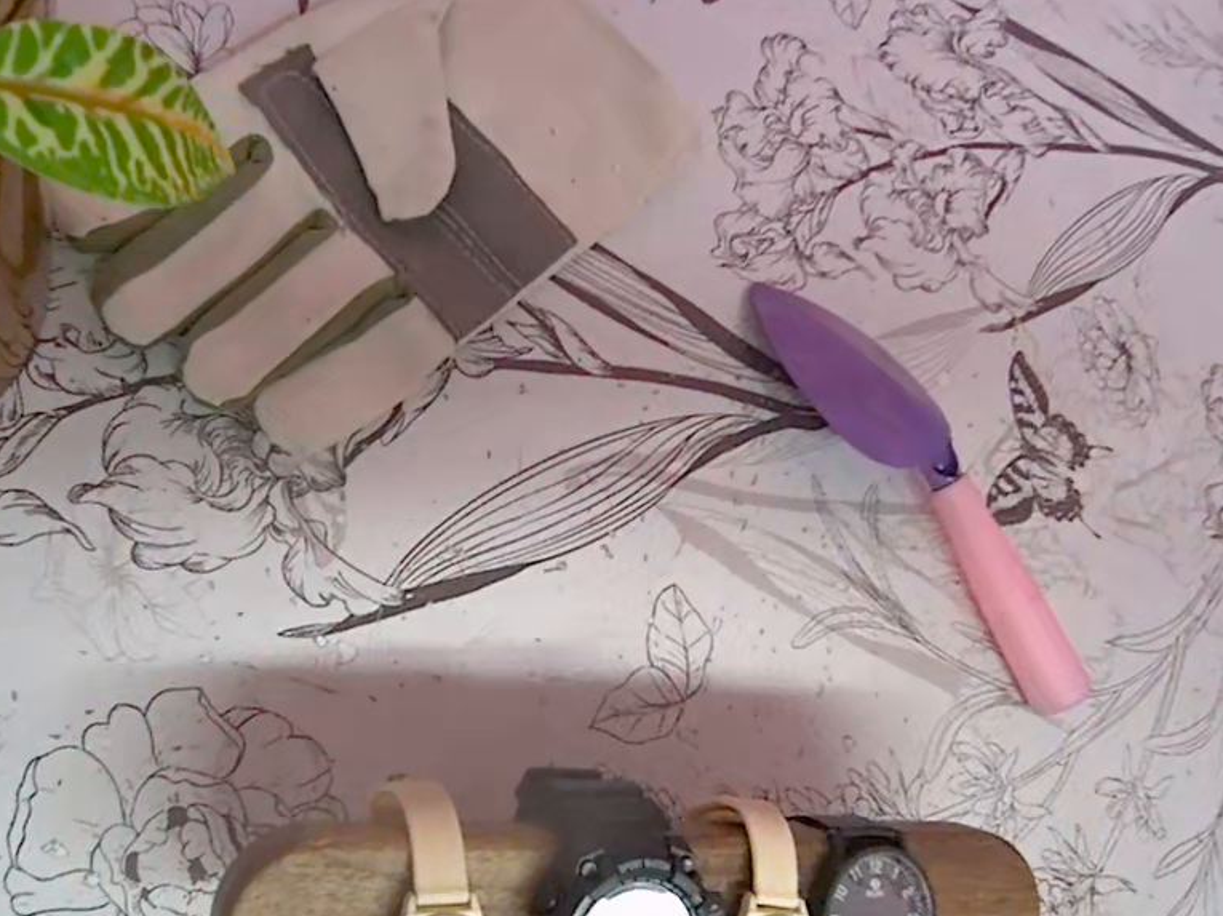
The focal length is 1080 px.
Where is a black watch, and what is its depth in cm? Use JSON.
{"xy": [624, 915], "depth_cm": 28.2}
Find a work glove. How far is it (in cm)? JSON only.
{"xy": [454, 130], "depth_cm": 43.6}
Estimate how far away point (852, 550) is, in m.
0.460
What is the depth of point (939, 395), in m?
0.497
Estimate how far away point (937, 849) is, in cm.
33.1
